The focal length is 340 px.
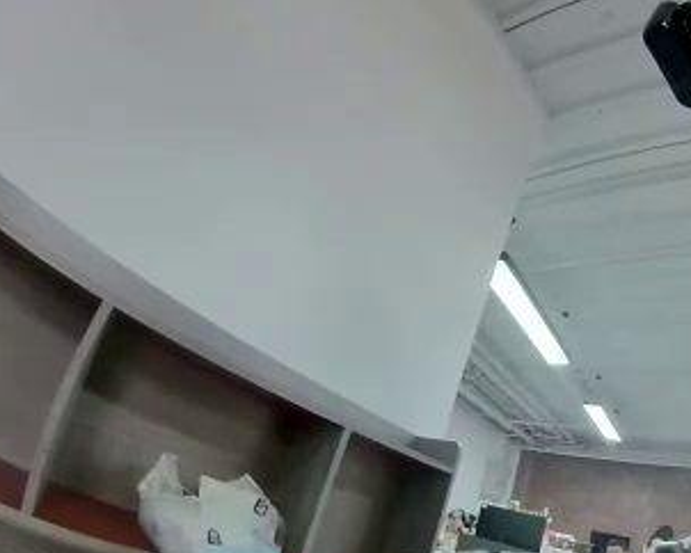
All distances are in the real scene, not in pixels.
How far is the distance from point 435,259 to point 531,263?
176.1 cm

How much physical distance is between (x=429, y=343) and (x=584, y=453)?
4591mm

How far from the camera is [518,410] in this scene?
3.782 metres

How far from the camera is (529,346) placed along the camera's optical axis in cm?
295.5

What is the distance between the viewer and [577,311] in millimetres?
2310

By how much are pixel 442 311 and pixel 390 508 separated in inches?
18.37

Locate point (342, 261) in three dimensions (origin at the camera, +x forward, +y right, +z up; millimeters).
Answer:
(677, -6, 27)

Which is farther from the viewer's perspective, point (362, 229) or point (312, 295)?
point (362, 229)

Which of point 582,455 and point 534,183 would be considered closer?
point 534,183

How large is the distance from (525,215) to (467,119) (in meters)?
1.219

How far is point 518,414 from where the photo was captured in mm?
3829

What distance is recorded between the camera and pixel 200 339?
1.625 ft

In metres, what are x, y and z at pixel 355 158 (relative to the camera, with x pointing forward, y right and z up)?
(0.741, 0.013, 0.235)

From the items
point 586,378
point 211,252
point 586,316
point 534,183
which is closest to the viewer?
point 211,252

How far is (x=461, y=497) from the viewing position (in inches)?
140.95

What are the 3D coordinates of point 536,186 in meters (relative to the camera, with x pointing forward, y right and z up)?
(1.821, 1.015, 0.575)

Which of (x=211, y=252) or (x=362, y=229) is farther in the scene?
(x=362, y=229)

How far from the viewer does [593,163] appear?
1523 mm

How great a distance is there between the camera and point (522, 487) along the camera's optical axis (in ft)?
13.225

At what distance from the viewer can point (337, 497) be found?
0.543 metres

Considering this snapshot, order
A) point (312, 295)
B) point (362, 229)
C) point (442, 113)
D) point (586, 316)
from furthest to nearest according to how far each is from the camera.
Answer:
point (586, 316) > point (442, 113) > point (362, 229) > point (312, 295)

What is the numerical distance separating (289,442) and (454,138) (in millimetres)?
863

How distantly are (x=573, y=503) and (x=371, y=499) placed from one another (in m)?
4.865
